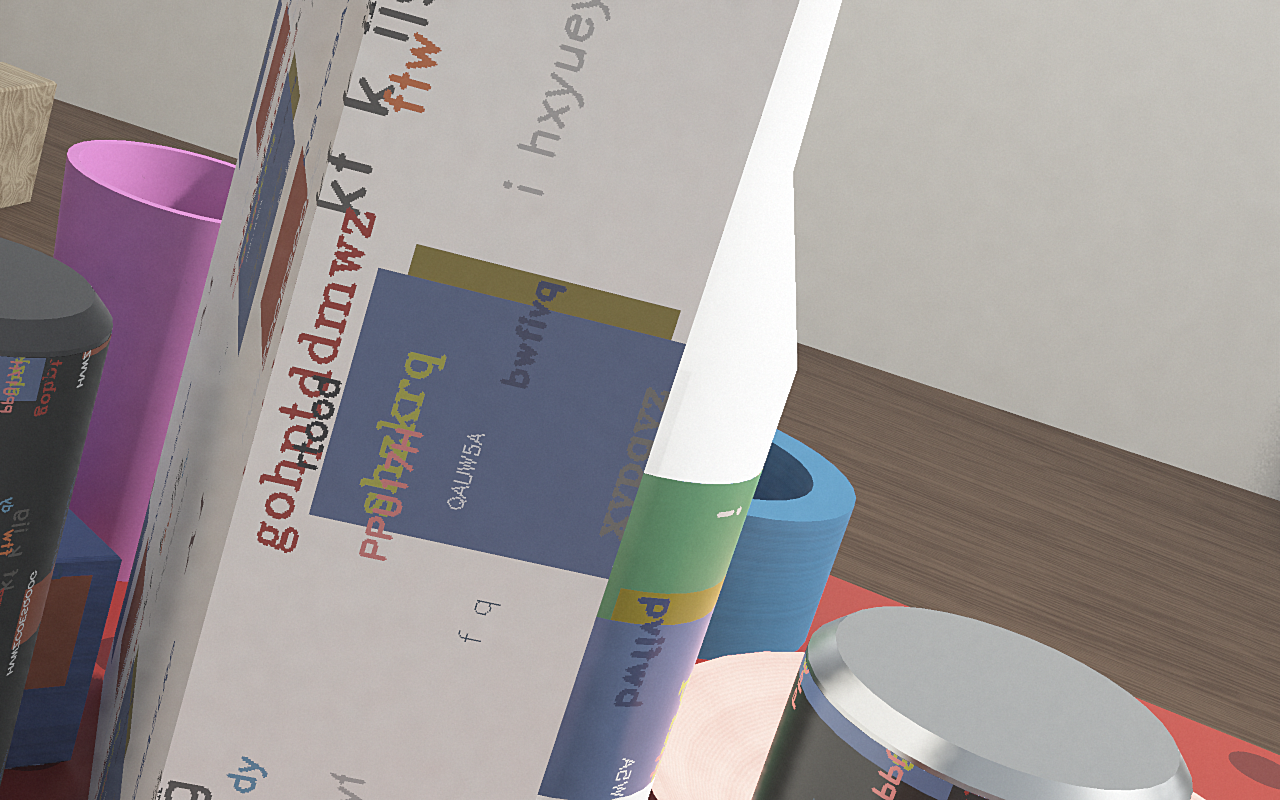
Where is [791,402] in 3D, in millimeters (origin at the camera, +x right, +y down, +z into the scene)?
(258, 4, 3692)

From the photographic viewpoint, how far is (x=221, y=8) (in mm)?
4019

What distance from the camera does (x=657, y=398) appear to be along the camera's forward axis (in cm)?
31.0

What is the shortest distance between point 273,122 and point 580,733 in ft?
0.464

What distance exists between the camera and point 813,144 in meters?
3.982

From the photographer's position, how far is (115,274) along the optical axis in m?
0.547

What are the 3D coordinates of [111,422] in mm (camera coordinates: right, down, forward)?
(-137, 6, 562)

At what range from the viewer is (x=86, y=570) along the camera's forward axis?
0.469 meters

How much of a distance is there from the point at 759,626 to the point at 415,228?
0.378 meters

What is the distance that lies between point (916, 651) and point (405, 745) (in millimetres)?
118

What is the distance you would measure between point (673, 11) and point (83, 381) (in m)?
0.132

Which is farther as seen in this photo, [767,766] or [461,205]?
[767,766]

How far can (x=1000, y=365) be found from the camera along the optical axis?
13.323ft

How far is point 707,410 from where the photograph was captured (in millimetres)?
433

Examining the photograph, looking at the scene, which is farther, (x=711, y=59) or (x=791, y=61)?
(x=791, y=61)

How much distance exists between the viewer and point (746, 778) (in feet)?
1.858

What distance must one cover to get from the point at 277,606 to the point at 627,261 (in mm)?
71

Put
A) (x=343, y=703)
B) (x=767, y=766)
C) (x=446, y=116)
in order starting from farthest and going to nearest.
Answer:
(x=767, y=766), (x=343, y=703), (x=446, y=116)

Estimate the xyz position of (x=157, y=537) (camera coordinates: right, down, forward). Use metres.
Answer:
(-0.101, 0.029, 0.454)

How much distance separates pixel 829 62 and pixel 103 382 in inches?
136.55

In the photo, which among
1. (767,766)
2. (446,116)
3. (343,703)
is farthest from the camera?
(767,766)

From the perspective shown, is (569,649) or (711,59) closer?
(711,59)

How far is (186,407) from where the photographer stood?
1.512 feet
